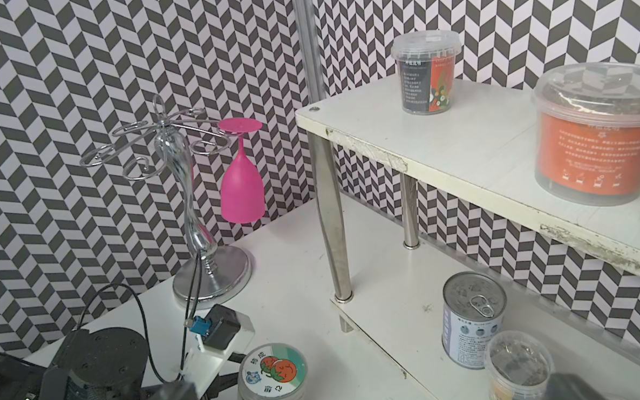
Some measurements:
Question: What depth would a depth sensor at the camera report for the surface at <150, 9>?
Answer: 615 mm, roughly.

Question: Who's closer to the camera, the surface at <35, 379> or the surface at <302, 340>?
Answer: I'd say the surface at <35, 379>.

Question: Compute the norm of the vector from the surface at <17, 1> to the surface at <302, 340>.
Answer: Around 616 mm.

